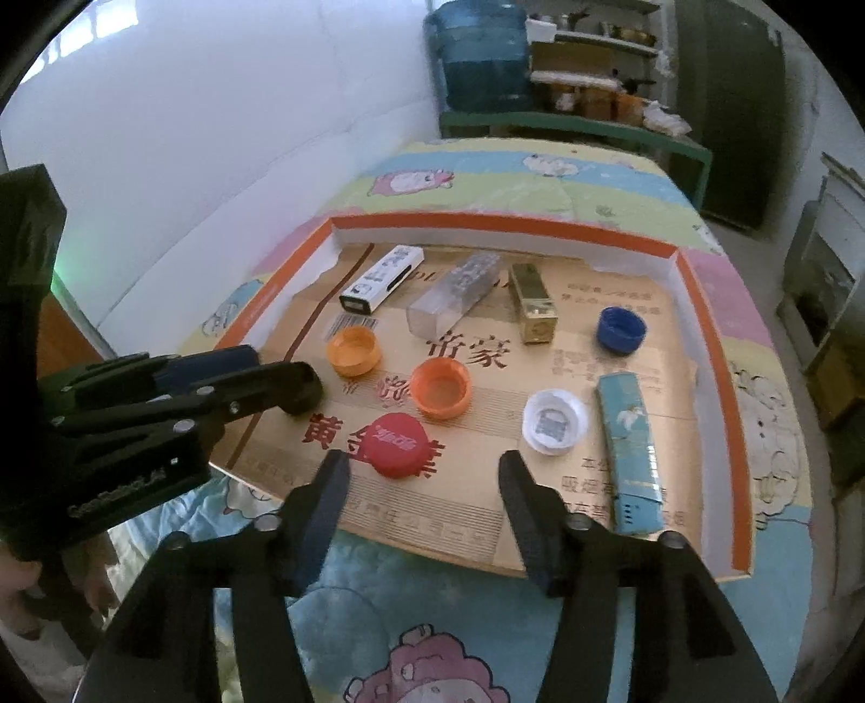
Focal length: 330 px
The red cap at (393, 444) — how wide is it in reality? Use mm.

roughly 33 mm

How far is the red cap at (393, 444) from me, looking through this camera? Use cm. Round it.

roughly 15 cm

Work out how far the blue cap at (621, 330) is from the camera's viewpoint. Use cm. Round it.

roughly 17 cm

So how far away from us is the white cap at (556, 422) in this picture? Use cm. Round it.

roughly 15 cm

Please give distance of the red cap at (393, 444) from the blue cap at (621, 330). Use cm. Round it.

roughly 14 cm

